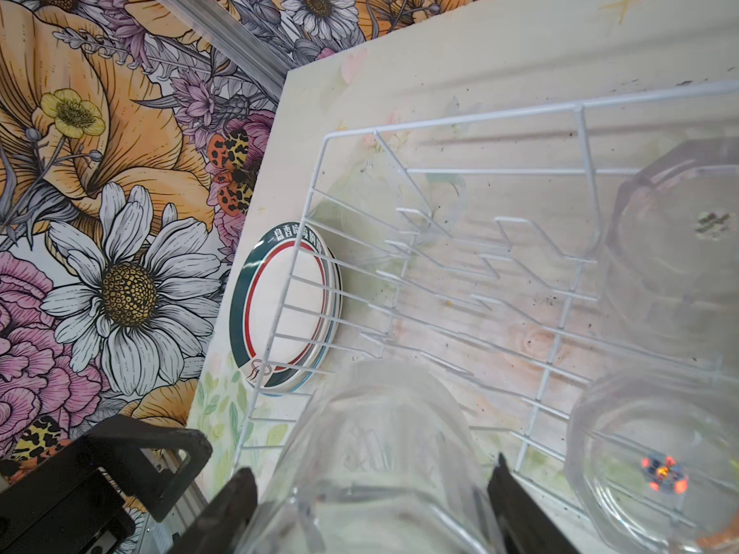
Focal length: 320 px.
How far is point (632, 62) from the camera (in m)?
0.252
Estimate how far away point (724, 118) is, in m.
0.214
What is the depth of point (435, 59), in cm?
38.0
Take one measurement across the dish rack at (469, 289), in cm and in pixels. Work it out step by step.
Actual size ~ 31.3 cm
Edges: (518, 108), (569, 516)
Size in the image = sqrt((569 - 518)**2 + (516 - 108)**2) = 411 px
